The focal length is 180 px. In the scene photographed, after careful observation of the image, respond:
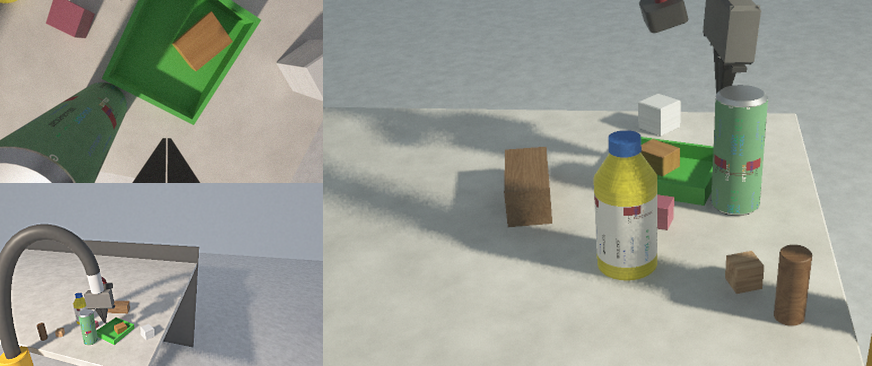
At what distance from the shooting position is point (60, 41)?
7.24 inches

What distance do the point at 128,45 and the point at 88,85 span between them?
6.4cm

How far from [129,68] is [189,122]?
0.086m

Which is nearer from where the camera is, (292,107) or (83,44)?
(83,44)

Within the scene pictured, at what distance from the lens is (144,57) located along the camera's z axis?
187 millimetres

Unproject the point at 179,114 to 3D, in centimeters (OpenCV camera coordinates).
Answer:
(1.9, 2.4, 18.5)

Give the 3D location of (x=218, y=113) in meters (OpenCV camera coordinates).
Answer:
(0.068, 0.026, 0.209)

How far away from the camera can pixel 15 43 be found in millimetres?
183

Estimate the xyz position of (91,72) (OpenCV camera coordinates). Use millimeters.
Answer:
(-77, -21, 193)

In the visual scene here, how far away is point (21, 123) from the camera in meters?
0.206

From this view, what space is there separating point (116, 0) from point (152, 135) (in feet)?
0.503

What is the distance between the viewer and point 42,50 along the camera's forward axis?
18.6 cm

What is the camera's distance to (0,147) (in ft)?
0.231

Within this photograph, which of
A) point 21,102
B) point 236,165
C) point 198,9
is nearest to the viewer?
point 198,9

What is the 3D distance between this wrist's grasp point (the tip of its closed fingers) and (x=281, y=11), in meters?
0.178

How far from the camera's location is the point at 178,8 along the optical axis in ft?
0.575

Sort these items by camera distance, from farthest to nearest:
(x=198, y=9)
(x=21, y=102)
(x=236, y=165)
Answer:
1. (x=236, y=165)
2. (x=21, y=102)
3. (x=198, y=9)

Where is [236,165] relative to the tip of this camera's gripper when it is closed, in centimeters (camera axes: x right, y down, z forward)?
(9.4, 6.3, 10.9)

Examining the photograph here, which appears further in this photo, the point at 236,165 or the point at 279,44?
the point at 236,165

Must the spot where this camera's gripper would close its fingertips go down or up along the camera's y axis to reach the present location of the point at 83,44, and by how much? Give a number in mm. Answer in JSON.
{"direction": "up", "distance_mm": 83}

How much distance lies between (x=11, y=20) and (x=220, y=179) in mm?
302

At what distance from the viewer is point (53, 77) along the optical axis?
193 mm

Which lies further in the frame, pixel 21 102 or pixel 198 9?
pixel 21 102

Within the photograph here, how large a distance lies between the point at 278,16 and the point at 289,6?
0.046 ft

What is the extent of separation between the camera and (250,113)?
21.0 cm

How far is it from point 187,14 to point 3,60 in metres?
0.200

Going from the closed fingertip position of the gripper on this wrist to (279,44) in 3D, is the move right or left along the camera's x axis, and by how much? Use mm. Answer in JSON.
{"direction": "right", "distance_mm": 124}
